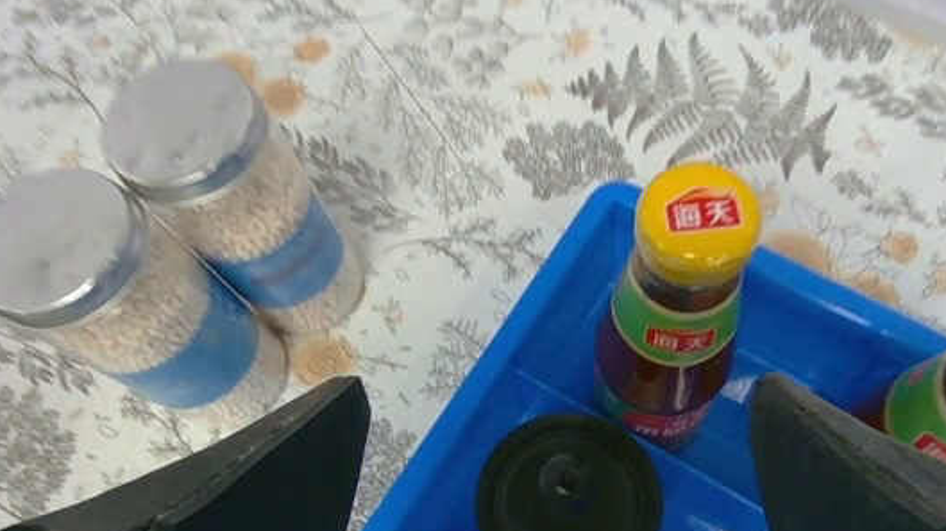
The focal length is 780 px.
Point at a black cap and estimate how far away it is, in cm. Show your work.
Position in the image: (569, 490)
Endpoints: (476, 510), (660, 510)
Apparent size = 660 - 476 = 184 px
Physical size ≈ 6.0 cm
Distance from the camera = focal length · physical size / apparent size = 780 · 6.0 / 184 = 25.4 cm
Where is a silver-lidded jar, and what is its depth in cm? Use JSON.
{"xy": [84, 272], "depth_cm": 25.4}
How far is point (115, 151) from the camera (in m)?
0.27
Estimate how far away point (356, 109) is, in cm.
46.3
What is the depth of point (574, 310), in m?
0.36
